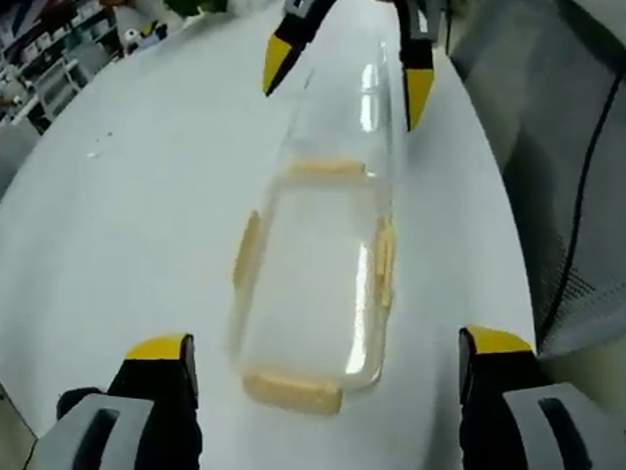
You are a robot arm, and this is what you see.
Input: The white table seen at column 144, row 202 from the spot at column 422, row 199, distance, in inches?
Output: 11.7 inches
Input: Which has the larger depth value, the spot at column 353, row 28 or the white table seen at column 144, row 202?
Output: the spot at column 353, row 28
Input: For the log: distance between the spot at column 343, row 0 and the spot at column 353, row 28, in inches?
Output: 10.7 inches
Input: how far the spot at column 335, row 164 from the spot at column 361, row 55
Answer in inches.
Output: 9.7 inches
